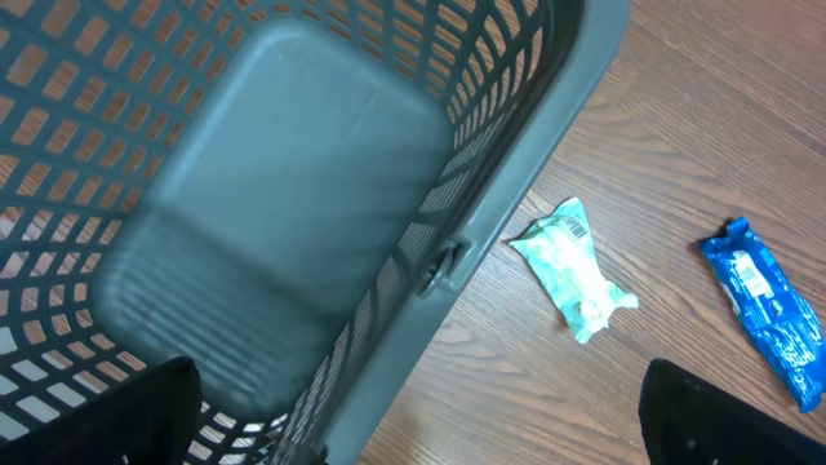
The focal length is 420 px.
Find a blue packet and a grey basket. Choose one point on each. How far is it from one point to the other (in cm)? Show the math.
Blue packet: pixel (776, 314), depth ≈ 41.7 cm
Grey basket: pixel (274, 155), depth ≈ 41.7 cm
Difference in the image plane ≈ 52.9 cm
Depth difference = 41.7 − 41.7 = 0.0 cm
Straight-line distance = √(difference in the image plane² + depth difference²) = √(52.9² + 0.0²) = 52.9 cm
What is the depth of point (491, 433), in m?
0.43
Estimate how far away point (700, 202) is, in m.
0.44
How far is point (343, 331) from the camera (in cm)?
40.3
